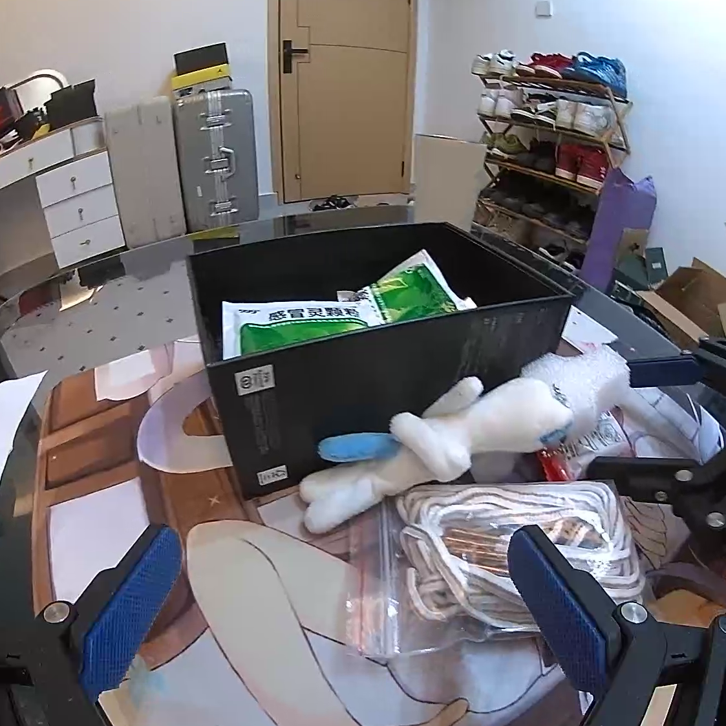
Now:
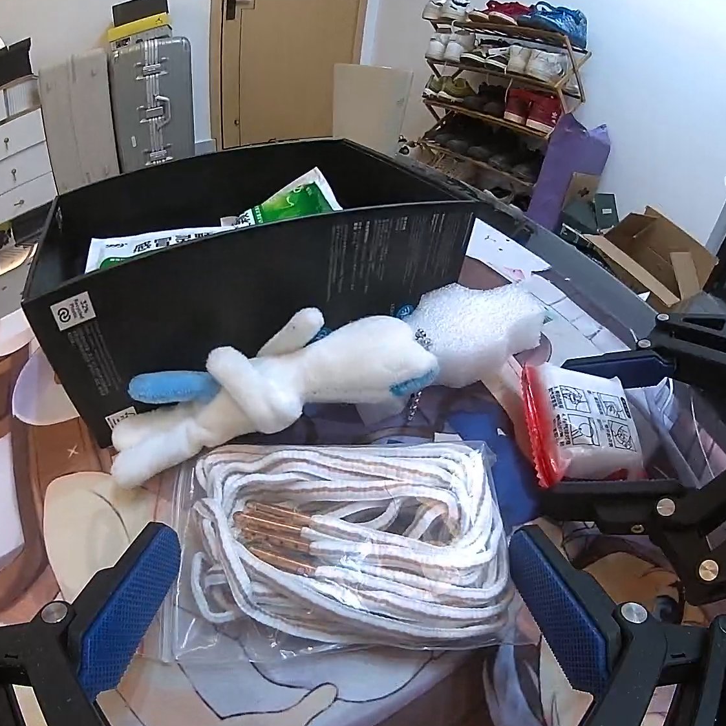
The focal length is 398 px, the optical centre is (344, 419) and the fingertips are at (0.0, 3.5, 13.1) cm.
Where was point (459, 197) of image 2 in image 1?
[560, 292]
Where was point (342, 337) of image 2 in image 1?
[499, 399]
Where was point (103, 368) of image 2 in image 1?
[269, 430]
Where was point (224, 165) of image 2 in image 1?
[341, 244]
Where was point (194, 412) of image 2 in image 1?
[375, 467]
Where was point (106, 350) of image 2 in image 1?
[275, 415]
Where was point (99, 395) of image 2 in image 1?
[259, 453]
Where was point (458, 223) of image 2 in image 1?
[556, 313]
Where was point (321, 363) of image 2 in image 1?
[485, 422]
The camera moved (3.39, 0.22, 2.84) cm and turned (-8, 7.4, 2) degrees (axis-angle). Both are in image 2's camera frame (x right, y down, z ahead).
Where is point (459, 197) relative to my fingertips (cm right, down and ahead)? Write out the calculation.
Match in image 1: (560, 292)
Lens distortion: too large to triangulate
Depth ≈ 15.2 cm
Right of the camera ≈ 5.1 cm
Down from the camera ≈ -9.9 cm
From the fingertips = (right, down, depth) - fingertips = (5.1, -9.9, 15.2) - (0.0, 3.5, 13.1) = (5.1, -13.4, 2.1) cm
If I closed now, would that point be between the fingertips? no
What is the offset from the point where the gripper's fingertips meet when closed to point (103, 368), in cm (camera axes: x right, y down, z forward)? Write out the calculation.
Match in image 1: (269, 430)
Lens distortion: too large to triangulate
Depth ≈ 11.6 cm
Right of the camera ≈ -8.1 cm
Down from the camera ≈ -1.7 cm
From the fingertips = (right, down, depth) - fingertips = (-8.1, -1.7, 11.6) - (0.0, 3.5, 13.1) = (-8.1, -5.2, -1.5) cm
If I closed now, would that point be between the fingertips? no
